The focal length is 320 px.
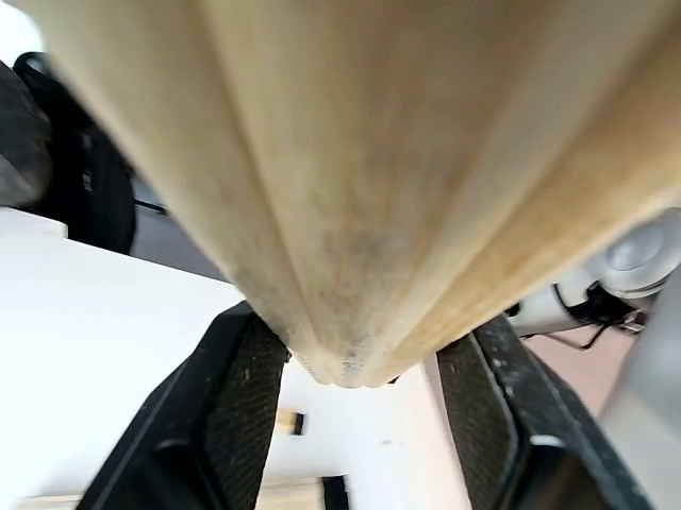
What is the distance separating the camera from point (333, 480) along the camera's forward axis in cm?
31.1

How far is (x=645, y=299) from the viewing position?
0.793 ft

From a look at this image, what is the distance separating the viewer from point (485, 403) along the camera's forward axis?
0.060 m

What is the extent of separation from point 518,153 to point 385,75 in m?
0.016

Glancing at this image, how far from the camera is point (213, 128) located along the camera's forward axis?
35 mm

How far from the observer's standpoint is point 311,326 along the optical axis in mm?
66

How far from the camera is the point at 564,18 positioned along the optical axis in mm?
28

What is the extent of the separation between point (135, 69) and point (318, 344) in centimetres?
5.7

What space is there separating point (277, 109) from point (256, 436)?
6.6 centimetres

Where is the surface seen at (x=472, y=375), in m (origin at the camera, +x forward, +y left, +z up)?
(0.065, -0.025, -0.020)

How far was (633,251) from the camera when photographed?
0.836ft

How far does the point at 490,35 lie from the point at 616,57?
0.041 ft

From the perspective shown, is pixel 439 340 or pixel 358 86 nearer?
pixel 358 86

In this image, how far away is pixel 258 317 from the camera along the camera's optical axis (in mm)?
72

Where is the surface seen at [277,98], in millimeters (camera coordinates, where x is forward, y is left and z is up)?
(32, 7, 17)

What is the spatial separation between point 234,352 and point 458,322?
4.4 centimetres

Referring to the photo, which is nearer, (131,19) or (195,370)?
(131,19)

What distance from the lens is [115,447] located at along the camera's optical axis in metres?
0.053

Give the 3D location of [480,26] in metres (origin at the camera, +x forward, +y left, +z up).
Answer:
(0.028, -0.011, 0.022)
